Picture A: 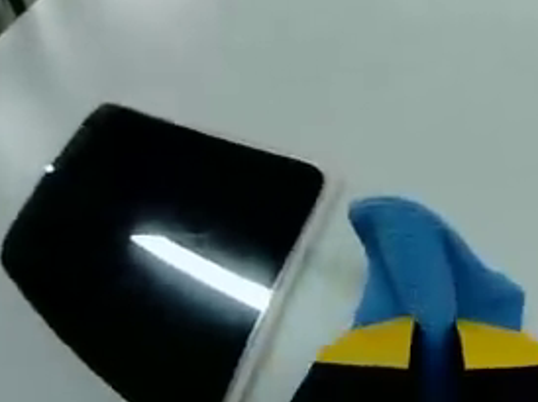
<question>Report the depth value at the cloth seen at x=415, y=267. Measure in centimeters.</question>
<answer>11.2</answer>
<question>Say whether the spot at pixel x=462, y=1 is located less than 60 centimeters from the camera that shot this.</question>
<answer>yes</answer>
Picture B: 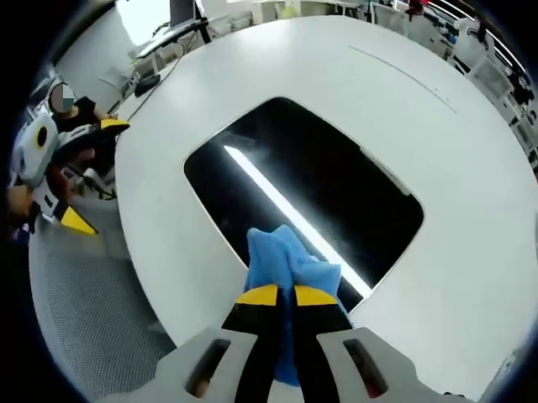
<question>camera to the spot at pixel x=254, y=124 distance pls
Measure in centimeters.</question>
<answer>19.2</answer>
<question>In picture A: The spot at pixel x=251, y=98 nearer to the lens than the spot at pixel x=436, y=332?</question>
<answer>no</answer>
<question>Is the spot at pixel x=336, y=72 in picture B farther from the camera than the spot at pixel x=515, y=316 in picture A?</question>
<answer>yes</answer>
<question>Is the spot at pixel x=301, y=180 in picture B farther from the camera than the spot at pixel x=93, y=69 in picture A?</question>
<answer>no</answer>
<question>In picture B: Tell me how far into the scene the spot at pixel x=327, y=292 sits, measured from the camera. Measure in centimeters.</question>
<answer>10.9</answer>
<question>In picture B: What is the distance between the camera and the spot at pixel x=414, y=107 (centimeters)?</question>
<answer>18.9</answer>
